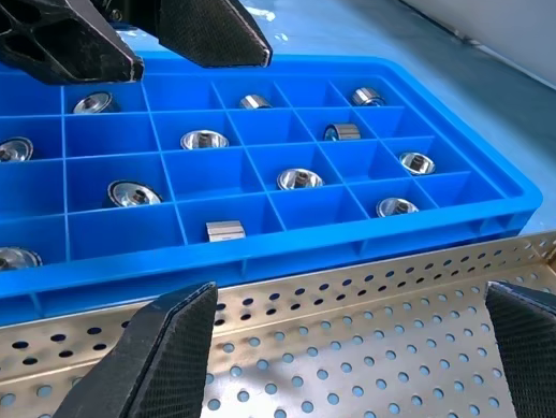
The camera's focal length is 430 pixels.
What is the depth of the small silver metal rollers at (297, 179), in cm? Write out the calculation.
Physical size ≈ 3.1 cm
Edges: (277, 179), (321, 179)
Size in the image = 321 - 277 = 44 px
Depth = focal length * physical size / size in the image = 430 * 3.1 / 44 = 30.3 cm
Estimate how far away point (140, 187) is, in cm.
26.1
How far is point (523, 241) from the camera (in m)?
0.297
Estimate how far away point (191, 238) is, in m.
0.254
